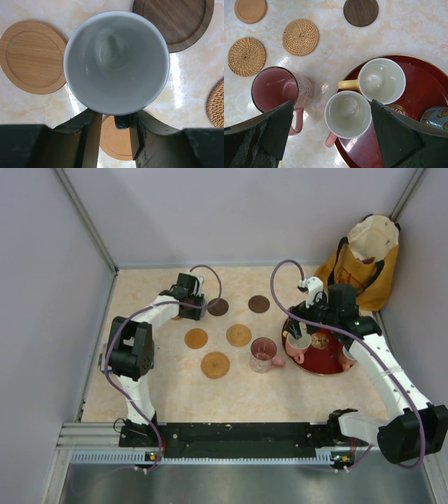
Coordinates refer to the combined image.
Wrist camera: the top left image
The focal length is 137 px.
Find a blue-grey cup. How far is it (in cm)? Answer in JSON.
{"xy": [117, 63], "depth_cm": 15.3}
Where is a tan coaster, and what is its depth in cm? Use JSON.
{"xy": [117, 145], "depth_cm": 20.5}
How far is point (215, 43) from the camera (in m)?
0.167
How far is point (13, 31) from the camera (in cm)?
15.7
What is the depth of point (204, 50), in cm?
17.0
